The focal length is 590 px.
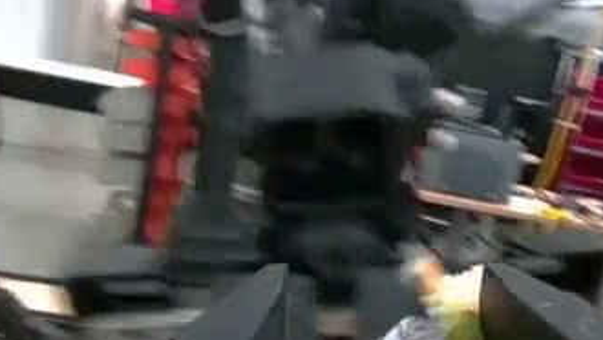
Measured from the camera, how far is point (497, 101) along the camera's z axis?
4723 millimetres

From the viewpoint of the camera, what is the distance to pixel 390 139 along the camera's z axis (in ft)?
0.674

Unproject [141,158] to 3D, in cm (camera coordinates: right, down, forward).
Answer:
(-67.6, -4.9, 255.2)

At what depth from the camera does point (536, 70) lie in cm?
464.5

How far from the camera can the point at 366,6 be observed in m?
0.237

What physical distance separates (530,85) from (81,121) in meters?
3.380

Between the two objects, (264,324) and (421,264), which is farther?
(421,264)

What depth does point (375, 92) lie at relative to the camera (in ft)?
0.645

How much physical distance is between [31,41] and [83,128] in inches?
46.87

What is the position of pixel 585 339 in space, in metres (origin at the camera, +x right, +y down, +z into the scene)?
(0.036, 0.021, 0.072)

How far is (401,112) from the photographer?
0.651 ft

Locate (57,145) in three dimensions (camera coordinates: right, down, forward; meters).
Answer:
(-1.640, -0.164, 4.068)

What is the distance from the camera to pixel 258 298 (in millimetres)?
88

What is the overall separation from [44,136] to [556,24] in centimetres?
394.6

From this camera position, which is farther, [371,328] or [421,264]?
[421,264]

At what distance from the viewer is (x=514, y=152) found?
219.2cm

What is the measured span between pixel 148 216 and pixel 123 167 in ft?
0.849

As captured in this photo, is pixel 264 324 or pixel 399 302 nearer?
pixel 264 324

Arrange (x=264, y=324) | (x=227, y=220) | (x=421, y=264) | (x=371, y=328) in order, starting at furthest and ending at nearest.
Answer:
1. (x=227, y=220)
2. (x=421, y=264)
3. (x=371, y=328)
4. (x=264, y=324)

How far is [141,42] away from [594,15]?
3.789 metres

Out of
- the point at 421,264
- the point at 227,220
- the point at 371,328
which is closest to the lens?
the point at 371,328

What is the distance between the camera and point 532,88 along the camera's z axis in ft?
15.270

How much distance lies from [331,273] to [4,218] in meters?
3.271
